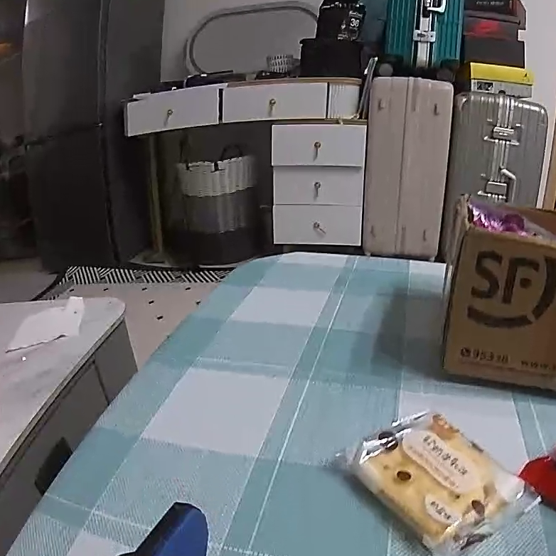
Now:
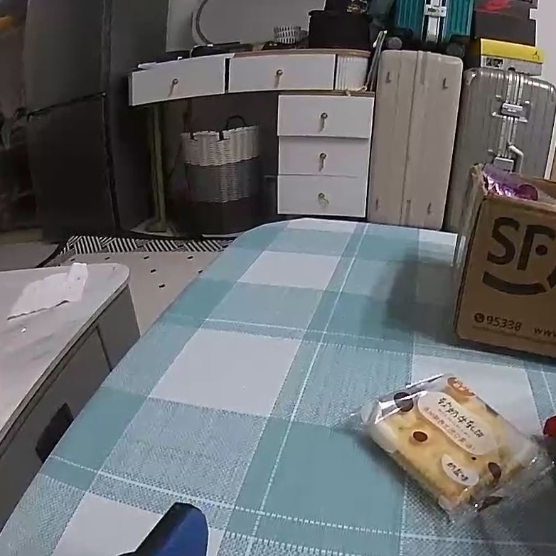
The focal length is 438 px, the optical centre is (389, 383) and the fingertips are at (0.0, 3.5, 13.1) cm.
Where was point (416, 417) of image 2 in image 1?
[401, 456]
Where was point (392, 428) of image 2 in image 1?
[377, 468]
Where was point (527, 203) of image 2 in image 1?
[509, 236]
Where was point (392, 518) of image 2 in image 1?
out of view
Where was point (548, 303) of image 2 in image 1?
[534, 334]
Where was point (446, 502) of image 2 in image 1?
[429, 540]
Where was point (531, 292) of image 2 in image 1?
[516, 325]
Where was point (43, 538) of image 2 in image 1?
out of view
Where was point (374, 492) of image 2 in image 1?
[359, 531]
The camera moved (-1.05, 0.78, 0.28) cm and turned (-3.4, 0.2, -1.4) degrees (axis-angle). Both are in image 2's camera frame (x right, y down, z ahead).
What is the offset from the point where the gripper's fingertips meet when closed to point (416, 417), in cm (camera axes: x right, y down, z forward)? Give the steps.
Same point in image 1: (401, 456)
Lens distortion: small
With the camera's turn undone = (401, 456) rotated by (3.4, -0.2, 1.4) degrees = (398, 430)
Shift in x = 398 - 416 = -18 px
Pixels from centre = 398 - 389 = 9 px
Depth = (focal length * move right - pixels from centre * move ahead) / shift = (438 * (-1.05) - 9 * 0.28) / (-18) = (-459.9 - 2.52) / (-18) = -462.42 / (-18) = 25.7 cm
Right of the camera = (x - centre x) * depth / focal length = (416 - 389) * 25.7 / 438 = 1.6 cm
Down from the camera = (y - centre y) * depth / focal length = (417 - 383) * 25.7 / 438 = 2.0 cm
From the fingertips = (right, down, depth) - fingertips = (1.6, 2.0, 25.7) - (0.0, 3.5, 13.1) = (1.6, -1.5, 12.6) cm
Would the fingertips close on that exact spot? no
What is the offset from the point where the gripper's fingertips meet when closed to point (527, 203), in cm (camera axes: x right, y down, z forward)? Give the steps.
Same point in image 1: (509, 236)
Lens distortion: too large to triangulate
Depth ≈ 26.8 cm
Right of the camera ≈ 9.3 cm
Down from the camera ≈ -12.1 cm
From the fingertips = (right, down, depth) - fingertips = (9.3, -12.1, 26.8) - (0.0, 3.5, 13.1) = (9.3, -15.6, 13.7) cm
Would the fingertips close on that exact spot? no
